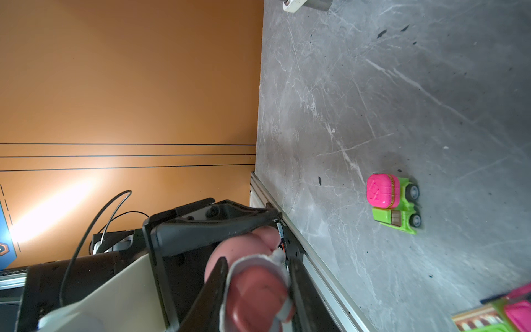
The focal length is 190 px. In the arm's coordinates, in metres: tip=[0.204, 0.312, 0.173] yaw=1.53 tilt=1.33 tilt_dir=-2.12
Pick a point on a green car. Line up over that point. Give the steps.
Green car: pixel (391, 192)
Where the gripper would land: (463, 233)
Offset right in the picture ≈ -0.032 m
Offset up in the picture ≈ 0.026 m
Picture right, in the arm's axes = (cos(yaw), sin(yaw)) = (cos(1.53), sin(1.53)) = (0.041, 0.999)
Picture up, in the arm's axes = (-sin(yaw), cos(yaw)) = (-0.999, 0.041)
Move = offset right * picture right + offset up * picture up = -0.032 * (0.041, 0.999) + 0.026 * (-0.999, 0.041) = (-0.027, -0.031) m
Target = tip + move = (0.204, 0.312) + (-0.027, -0.031) = (0.177, 0.281) m
Distance to move = sqrt((-0.027)^2 + (-0.031)^2) = 0.041 m
Lined up before the move (within 0.02 m)? 0.041 >= 0.02, so no
